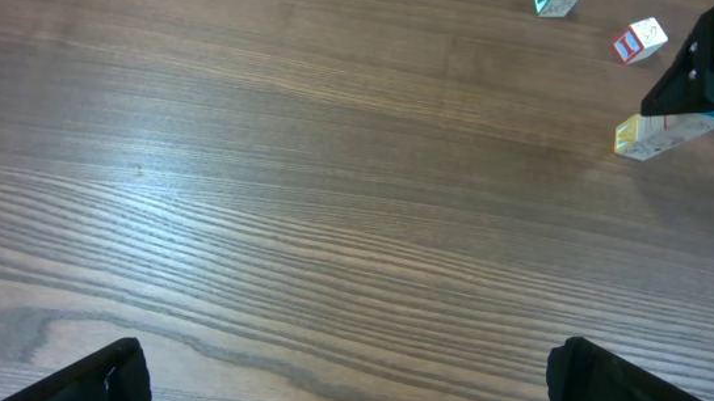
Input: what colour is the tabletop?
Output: Brown, with darker and lighter grain
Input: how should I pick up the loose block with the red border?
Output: Close the fingers gently on two opposite flat sides and lift straight up.
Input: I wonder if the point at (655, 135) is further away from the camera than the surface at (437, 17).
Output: no
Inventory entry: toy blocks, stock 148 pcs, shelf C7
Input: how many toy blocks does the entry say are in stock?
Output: The entry lists 148 pcs in stock.
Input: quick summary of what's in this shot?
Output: A mostly empty wood-grain tabletop with a few small blocks near the top right, a dark gripper-like part over one at the right edge, and two dark gripper fingers at the bottom.
